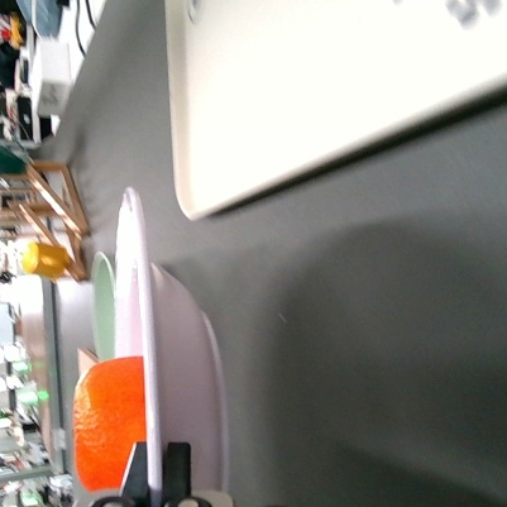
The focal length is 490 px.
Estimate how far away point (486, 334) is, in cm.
17.1
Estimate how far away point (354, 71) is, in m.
0.221
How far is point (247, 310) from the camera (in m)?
0.334
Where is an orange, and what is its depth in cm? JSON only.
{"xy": [109, 395], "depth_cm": 19.8}
